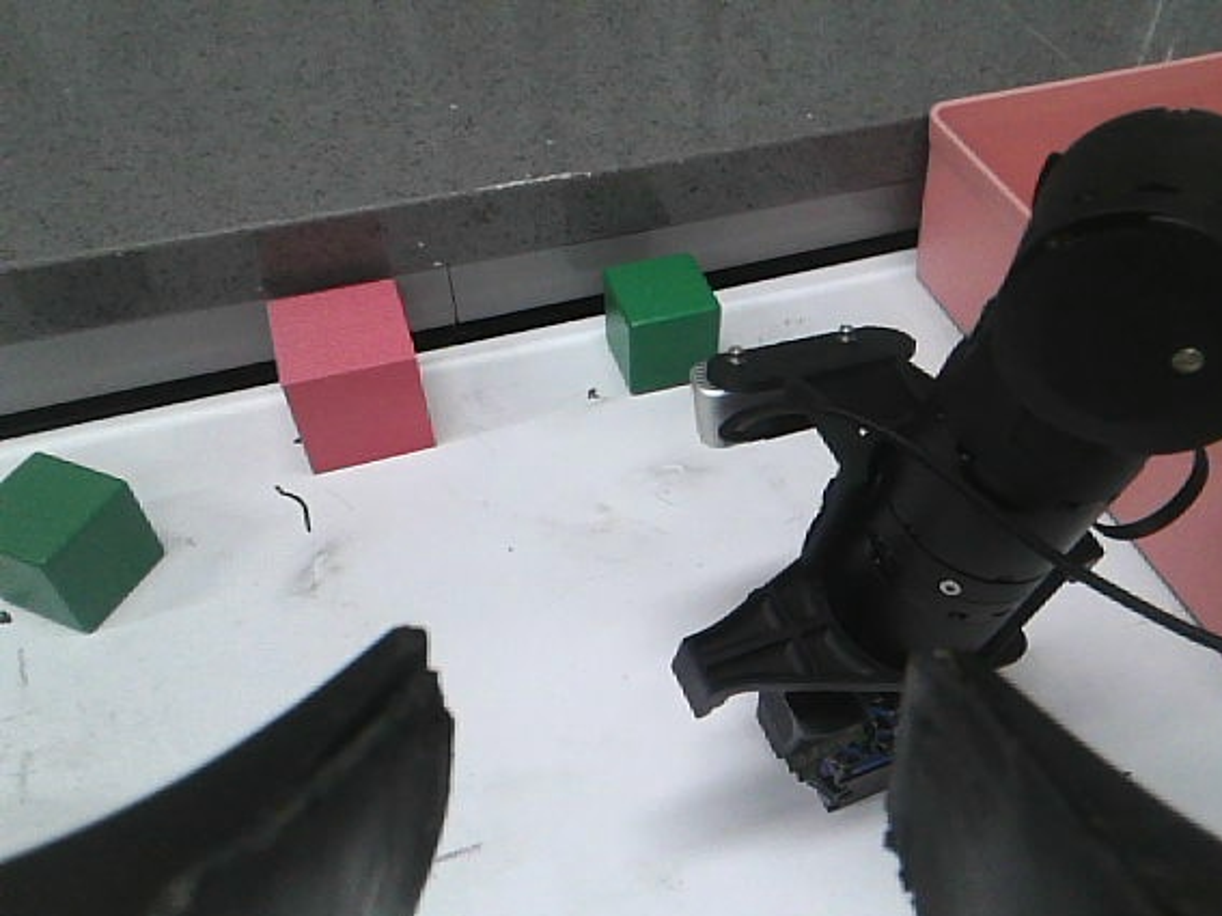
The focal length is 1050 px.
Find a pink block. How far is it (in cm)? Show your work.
Pixel: (341, 343)
Opposite edges: (330, 290), (369, 460)
Size in pixels = √((369 - 330)² + (460 - 290)²) = 174 px
Physical size ≈ 8.3 cm
Distance from the camera = focal length · physical size / size in pixels = 1050 · 8.3 / 174 = 50.1 cm
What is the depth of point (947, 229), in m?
0.572
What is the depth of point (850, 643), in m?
0.321
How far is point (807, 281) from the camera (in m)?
0.619
